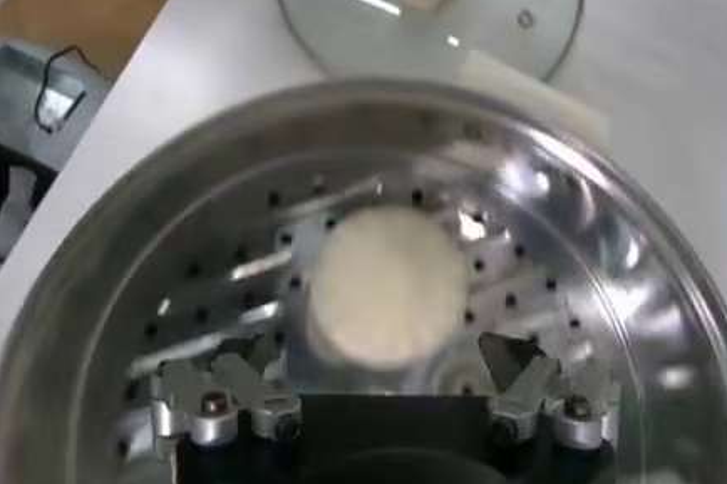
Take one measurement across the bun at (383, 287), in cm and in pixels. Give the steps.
Physical size ≈ 7.7 cm
Edge pixels: (305, 287), (468, 287)
Size in pixels = 468 − 305 = 163 px
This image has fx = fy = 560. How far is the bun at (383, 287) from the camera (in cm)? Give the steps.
Distance from the camera = focal length × physical size ÷ size in pixels = 560 × 7.7 ÷ 163 = 26.5 cm
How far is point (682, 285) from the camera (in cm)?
23.8
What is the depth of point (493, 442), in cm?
14.9
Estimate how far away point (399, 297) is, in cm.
24.8
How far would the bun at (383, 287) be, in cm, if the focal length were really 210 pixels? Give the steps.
Distance from the camera = focal length × physical size ÷ size in pixels = 210 × 7.7 ÷ 163 = 9.9 cm
